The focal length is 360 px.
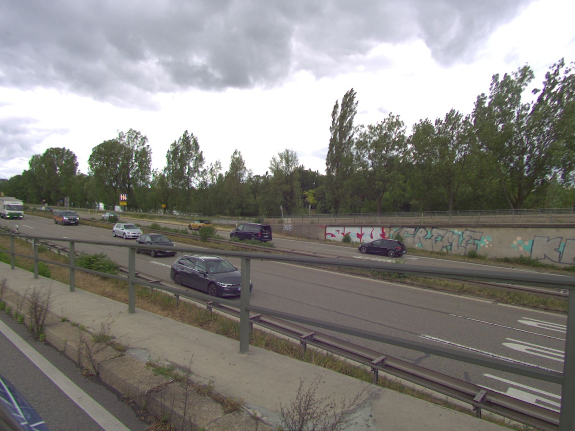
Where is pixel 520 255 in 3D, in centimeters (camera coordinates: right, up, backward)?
(1862, -315, -2842)

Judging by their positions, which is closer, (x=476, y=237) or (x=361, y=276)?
(x=361, y=276)

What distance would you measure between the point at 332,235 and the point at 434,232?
1163 cm

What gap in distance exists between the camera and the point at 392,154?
44313 millimetres

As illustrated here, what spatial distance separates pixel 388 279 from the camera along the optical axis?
19750 mm

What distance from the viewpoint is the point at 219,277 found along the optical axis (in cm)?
1562

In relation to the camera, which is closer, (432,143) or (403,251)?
(403,251)

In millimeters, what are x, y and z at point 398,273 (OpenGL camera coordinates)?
(6109, -3098, -19695)

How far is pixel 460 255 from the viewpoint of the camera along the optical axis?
3132 centimetres

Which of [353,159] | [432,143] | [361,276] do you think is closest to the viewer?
[361,276]

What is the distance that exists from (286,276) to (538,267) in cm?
2021

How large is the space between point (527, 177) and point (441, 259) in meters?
24.8

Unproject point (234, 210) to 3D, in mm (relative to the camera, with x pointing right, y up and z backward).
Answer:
(-10998, 1053, -74088)

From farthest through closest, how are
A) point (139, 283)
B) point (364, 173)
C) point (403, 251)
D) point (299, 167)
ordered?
point (299, 167)
point (364, 173)
point (403, 251)
point (139, 283)

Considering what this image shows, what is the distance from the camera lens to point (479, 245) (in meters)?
30.4

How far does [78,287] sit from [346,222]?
35706 mm

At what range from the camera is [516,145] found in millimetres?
38321

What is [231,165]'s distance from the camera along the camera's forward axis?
76.6m

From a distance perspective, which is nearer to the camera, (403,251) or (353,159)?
(403,251)

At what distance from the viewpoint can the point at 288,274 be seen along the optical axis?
20777 millimetres

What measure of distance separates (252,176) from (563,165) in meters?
51.8

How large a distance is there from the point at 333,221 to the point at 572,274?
27.8m

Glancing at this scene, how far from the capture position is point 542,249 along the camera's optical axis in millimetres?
27385
